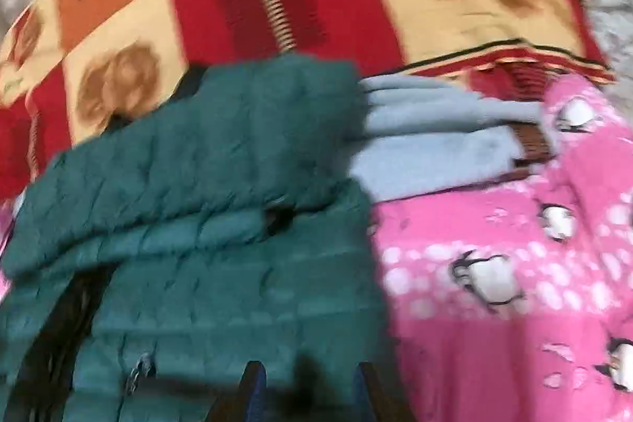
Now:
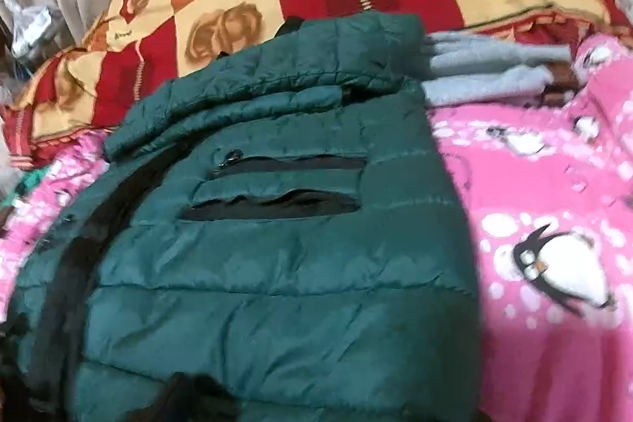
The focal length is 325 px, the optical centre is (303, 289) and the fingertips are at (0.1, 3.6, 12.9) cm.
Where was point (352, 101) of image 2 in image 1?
[278, 228]
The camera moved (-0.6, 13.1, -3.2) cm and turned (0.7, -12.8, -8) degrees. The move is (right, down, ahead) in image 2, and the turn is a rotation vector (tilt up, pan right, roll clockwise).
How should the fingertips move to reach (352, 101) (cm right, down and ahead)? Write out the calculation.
Match in image 1: (278, 228)
Lens distortion: too large to triangulate
Estimated depth: about 25.5 cm
Right of the camera: about 4.4 cm
Down from the camera: about -17.0 cm
From the fingertips = (right, down, depth) - fingertips = (4.4, -17.0, 25.5) - (0.1, 3.6, 12.9) = (4.3, -20.6, 12.6) cm
Between the fingers? no
